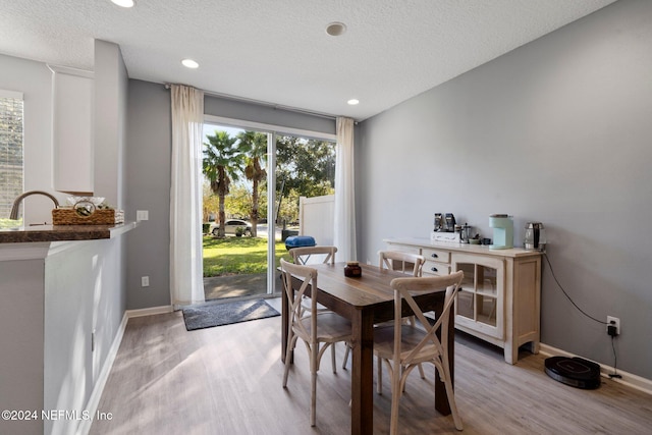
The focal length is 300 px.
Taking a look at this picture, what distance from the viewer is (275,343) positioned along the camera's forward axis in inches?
109

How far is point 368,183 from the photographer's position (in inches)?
190

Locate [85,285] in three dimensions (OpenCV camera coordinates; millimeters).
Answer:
(-1328, 376, 1671)

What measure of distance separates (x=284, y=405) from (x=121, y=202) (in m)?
2.41

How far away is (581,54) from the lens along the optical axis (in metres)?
2.36

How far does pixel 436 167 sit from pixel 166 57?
311cm

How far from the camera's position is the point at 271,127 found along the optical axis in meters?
4.22

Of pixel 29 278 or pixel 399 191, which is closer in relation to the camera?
pixel 29 278

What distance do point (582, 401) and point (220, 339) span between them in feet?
9.10

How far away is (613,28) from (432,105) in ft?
5.49

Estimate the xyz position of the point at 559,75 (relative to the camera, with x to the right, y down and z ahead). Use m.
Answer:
(1.92, -1.16, 2.49)

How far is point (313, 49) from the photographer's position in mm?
2801

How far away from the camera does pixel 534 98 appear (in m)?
2.66

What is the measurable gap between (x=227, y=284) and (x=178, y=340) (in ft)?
4.57

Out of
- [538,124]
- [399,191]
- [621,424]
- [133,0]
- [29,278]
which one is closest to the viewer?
[29,278]

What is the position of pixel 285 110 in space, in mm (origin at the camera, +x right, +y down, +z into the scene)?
(-577, -1532, 4344)

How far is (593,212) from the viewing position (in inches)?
89.9

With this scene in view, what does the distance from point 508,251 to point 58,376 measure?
291 centimetres

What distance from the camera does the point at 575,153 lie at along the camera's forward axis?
2391 millimetres

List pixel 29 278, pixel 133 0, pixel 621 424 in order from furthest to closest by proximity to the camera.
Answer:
pixel 133 0
pixel 621 424
pixel 29 278

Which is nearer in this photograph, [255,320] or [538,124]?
[538,124]

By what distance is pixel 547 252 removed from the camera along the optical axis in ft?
8.38

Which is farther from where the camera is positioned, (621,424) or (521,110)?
(521,110)
